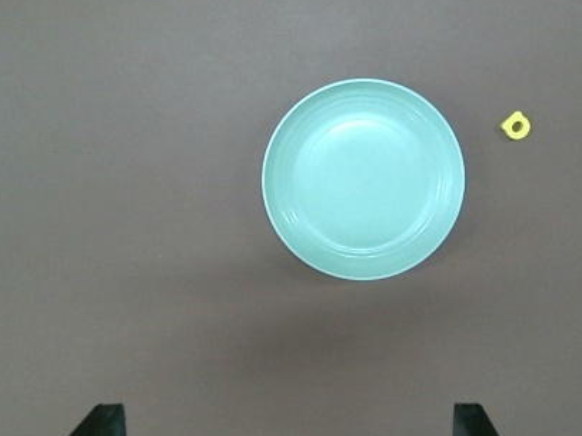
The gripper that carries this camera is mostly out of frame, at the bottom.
The green plate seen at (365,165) is the target. How far do I shift sideways and vertically to align?
right by 49 millimetres, up by 69 millimetres
how far do I still have to push forward to be even with the green plate
399 millimetres
